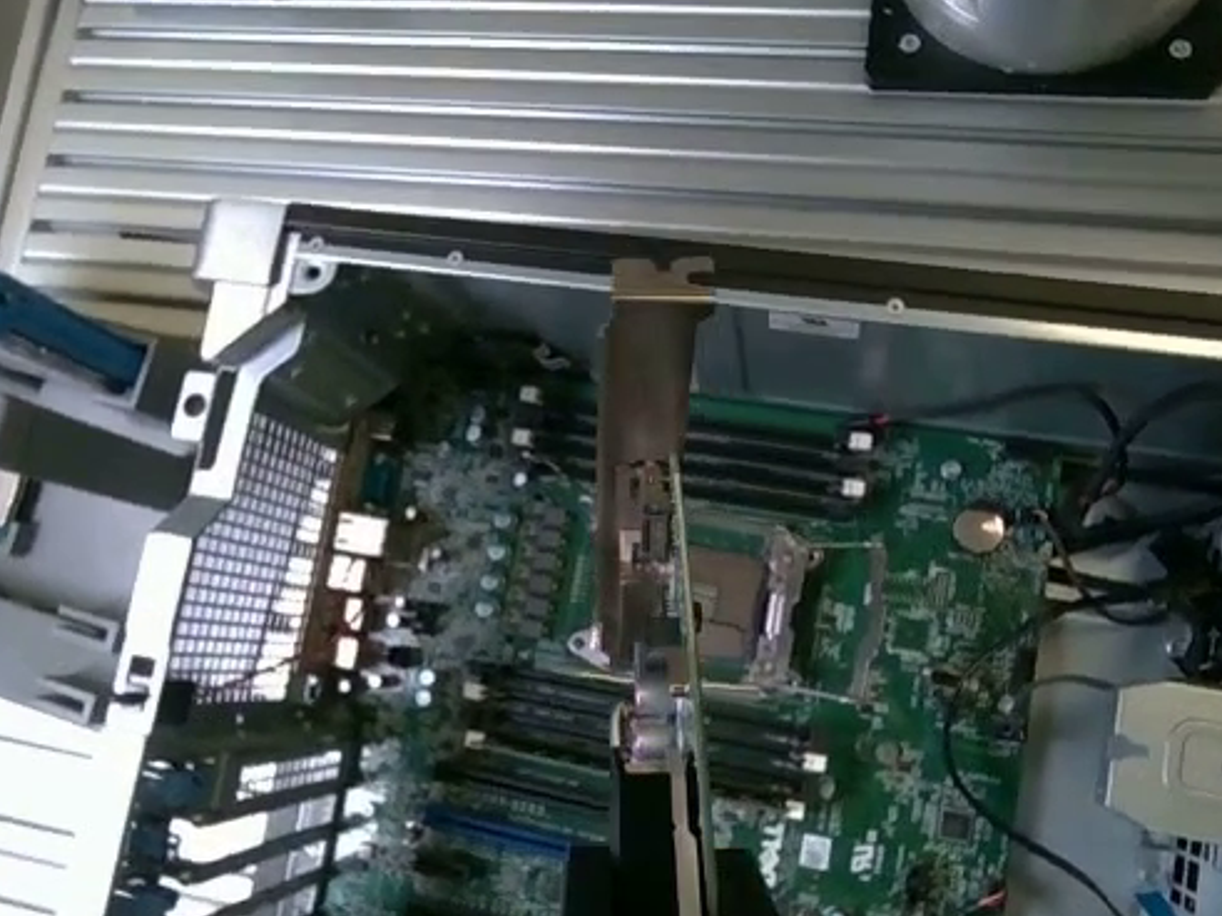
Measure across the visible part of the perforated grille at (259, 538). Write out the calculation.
Actual span ≈ 11.2 cm
Edge pixels: (223, 703), (285, 423)
Span in pixels = √((285 − 223)² + (703 − 423)²) = 287 px
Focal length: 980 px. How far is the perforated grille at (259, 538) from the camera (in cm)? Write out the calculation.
Depth = focal length × actual span / span in pixels = 980 × 11.2 / 287 = 38.2 cm
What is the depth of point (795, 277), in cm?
29.2
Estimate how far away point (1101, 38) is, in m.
0.433
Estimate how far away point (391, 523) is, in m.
0.444
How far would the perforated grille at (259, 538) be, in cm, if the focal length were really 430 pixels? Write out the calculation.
Depth = focal length × actual span / span in pixels = 430 × 11.2 / 287 = 16.8 cm
